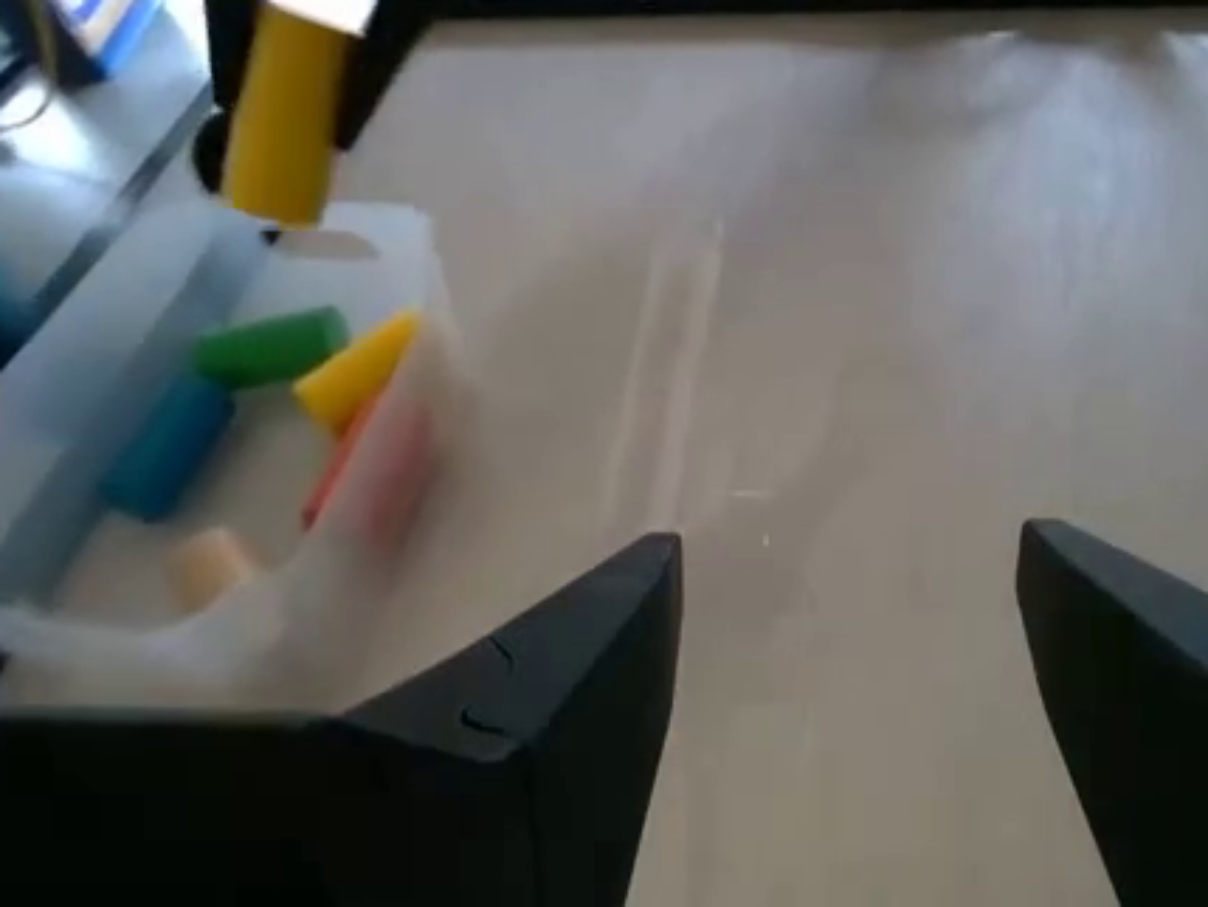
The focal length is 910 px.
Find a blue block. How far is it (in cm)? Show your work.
Pixel: (150, 474)
Edge pixels: (124, 511), (213, 388)
Apparent size = √((213 - 124)² + (511 - 388)²) = 152 px
Actual size ≈ 6.2 cm
Depth = focal length × actual size / apparent size = 910 × 6.2 / 152 = 37.1 cm
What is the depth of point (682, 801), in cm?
30.1
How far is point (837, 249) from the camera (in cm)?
46.1
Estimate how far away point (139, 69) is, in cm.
238.5
